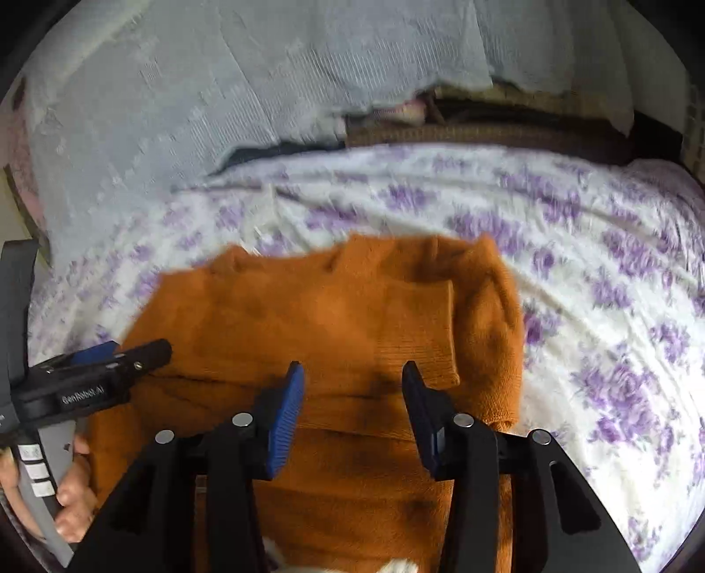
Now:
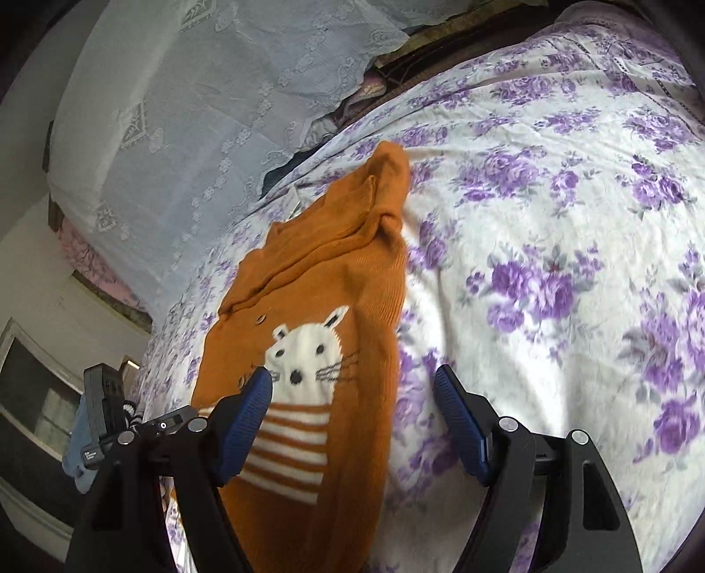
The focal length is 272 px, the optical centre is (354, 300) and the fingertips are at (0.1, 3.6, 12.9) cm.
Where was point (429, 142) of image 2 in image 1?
[523, 260]
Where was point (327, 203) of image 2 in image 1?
[341, 274]
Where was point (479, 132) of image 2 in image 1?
[597, 300]
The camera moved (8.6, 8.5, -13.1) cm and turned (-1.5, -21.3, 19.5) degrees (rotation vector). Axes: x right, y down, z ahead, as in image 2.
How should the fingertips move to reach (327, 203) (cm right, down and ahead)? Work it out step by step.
Match in image 1: (341, 274)
Lens distortion: small
Without the rotation = (341, 274) rotated by (1.5, 21.3, -19.5) degrees = (433, 254)
Shift in x = 433 - 327 = 106 px
Pixels from centre = 433 - 354 = 79 px
Depth = (focal length * move right - pixels from centre * move ahead) / shift = (272 * 8.6 - 79 * (-13.1)) / 106 = (2339.2 - (-1034.9)) / 106 = 3374.1 / 106 = 31.8 cm
Right of the camera: about -3.3 cm
Down from the camera: about -11.9 cm
From the fingertips = (right, down, depth) - fingertips = (-3.3, -11.9, 31.8) - (0.1, 3.6, 12.9) = (-3.4, -15.5, 18.9) cm
Between the fingers? no
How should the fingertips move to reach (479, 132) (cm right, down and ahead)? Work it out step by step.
Match in image 1: (597, 300)
Lens distortion: too large to triangulate
Depth by eye: about 19.4 cm
Right of the camera: about 11.4 cm
Down from the camera: about -15.3 cm
From the fingertips = (right, down, depth) - fingertips = (11.4, -15.3, 19.4) - (0.1, 3.6, 12.9) = (11.3, -18.9, 6.5) cm
Between the fingers? no
